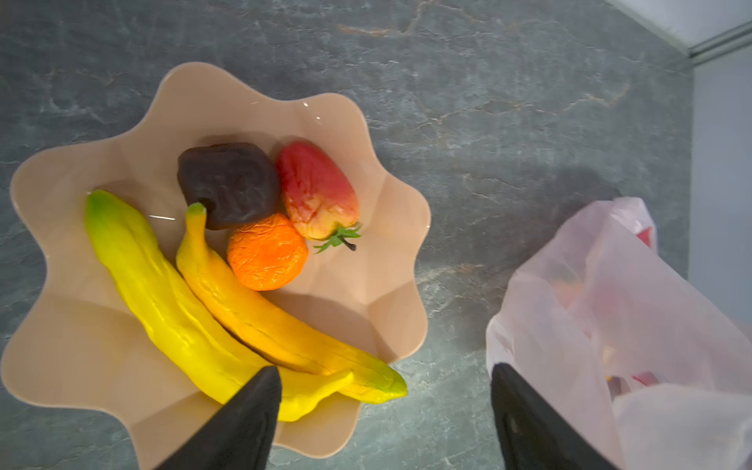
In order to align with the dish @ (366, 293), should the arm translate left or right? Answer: Left.
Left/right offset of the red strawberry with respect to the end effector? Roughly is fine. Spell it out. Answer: Four centimetres left.
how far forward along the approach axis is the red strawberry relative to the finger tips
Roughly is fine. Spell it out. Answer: Thirteen centimetres.
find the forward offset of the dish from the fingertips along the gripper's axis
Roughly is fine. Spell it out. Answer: Fourteen centimetres.
